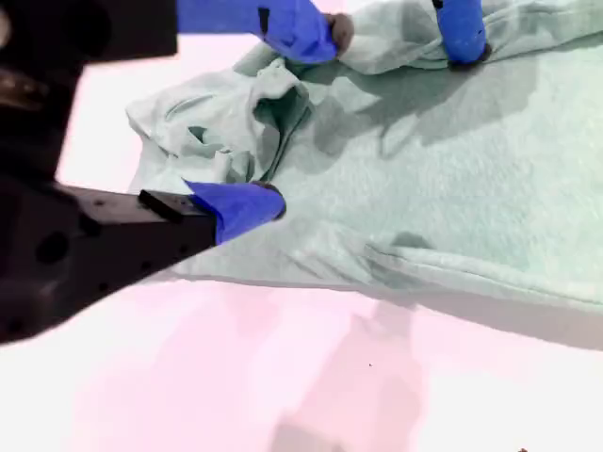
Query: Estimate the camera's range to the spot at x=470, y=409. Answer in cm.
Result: 11.7 centimeters
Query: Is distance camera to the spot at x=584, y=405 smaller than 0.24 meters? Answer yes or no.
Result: Yes
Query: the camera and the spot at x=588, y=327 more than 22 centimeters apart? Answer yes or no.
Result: No
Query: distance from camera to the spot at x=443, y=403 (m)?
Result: 0.122 meters
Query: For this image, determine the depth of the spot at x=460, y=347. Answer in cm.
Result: 12.3 centimeters
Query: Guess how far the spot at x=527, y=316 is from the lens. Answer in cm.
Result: 11.3 centimeters
